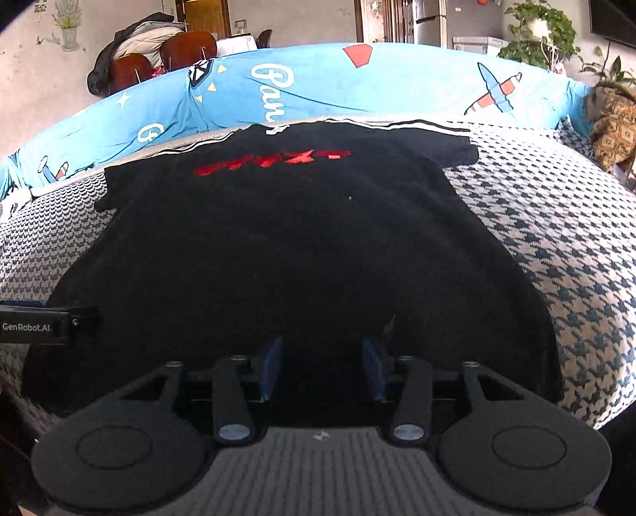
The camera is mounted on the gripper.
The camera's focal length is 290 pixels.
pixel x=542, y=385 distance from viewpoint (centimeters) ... 12.9
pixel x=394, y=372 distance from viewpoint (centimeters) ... 8.6
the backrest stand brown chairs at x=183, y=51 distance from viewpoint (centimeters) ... 122.1
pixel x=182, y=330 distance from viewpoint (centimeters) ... 18.2
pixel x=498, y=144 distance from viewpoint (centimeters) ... 39.4
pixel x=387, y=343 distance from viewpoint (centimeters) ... 16.5
